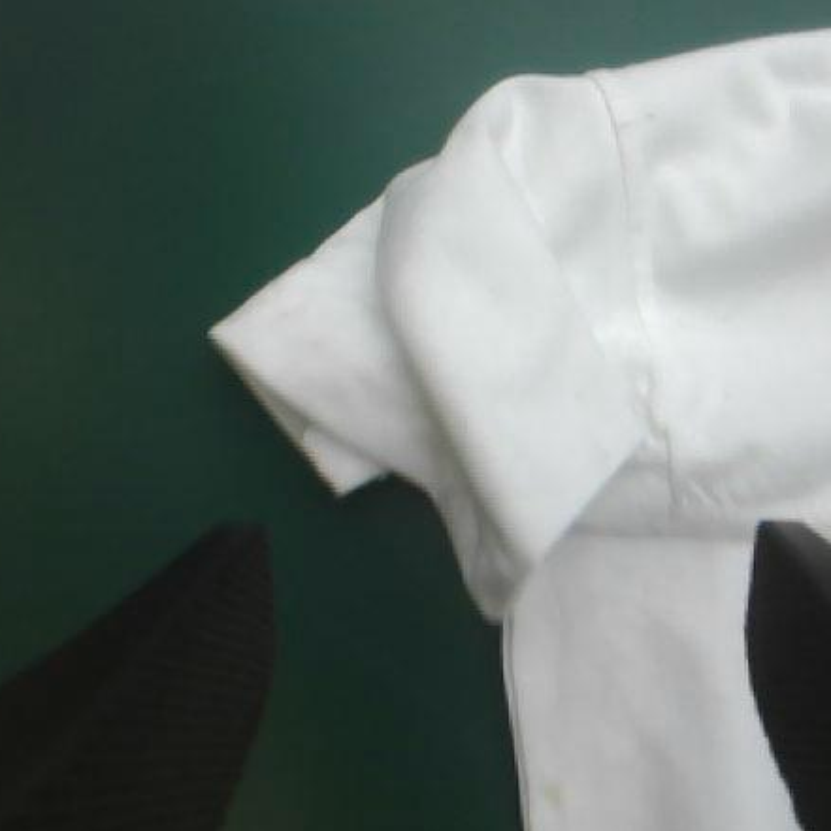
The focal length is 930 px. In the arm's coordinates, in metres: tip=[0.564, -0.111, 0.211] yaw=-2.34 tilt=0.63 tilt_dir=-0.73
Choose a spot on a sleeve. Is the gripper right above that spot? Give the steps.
Sleeve: pixel (428, 351)
Where the gripper would land: (530, 590)
Offset right in the image ≈ -0.022 m
Offset up in the image ≈ 0.056 m
Image right, in the arm's axes = (cos(yaw), sin(yaw)) = (cos(-2.34), sin(-2.34)) = (-0.696, -0.718)
Image up, in the arm's axes = (-sin(yaw), cos(yaw)) = (0.718, -0.696)
Move = offset right × image right + offset up × image up = -0.022 × (-0.696, -0.718) + 0.056 × (0.718, -0.696) = (0.056, -0.023) m
Target = tip + move = (0.564, -0.111) + (0.056, -0.023) = (0.620, -0.134) m
Length of the move = √(0.056² + (-0.023)²) = 0.061 m
Lined up (within 0.02 m)? 0.061 ≥ 0.02, so no
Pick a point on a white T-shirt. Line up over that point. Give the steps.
White T-shirt: pixel (696, 294)
Where the gripper would land: (530, 590)
Offset right in the image ≈ 0.048 m
Offset up in the image ≈ 0.076 m
Image right, in the arm's axes = (cos(yaw), sin(yaw)) = (cos(-2.34), sin(-2.34)) = (-0.696, -0.718)
Image up, in the arm's axes = (-sin(yaw), cos(yaw)) = (0.718, -0.696)
Move = offset right × image right + offset up × image up = 0.048 × (-0.696, -0.718) + 0.076 × (0.718, -0.696) = (0.021, -0.087) m
Target = tip + move = (0.564, -0.111) + (0.021, -0.087) = (0.585, -0.198) m
Length of the move = √(0.021² + (-0.087)²) = 0.089 m
Lined up already (within 0.02 m)? 0.089 ≥ 0.02, so no
